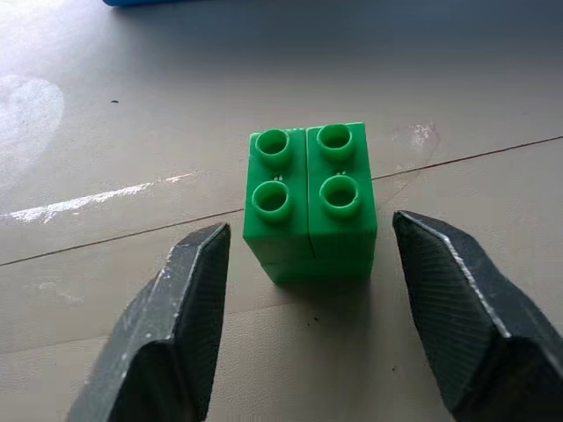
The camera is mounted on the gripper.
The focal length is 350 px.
Q: The green brick near (311, 200) is it farther from camera than the spot at (39, 319)? Yes or no?
A: no
Q: The spot at (296, 200) is it farther from camera than the spot at (50, 107)? Yes or no?
A: no
Q: The spot at (26, 124) is it farther from camera than the spot at (336, 185)? Yes or no?
A: yes
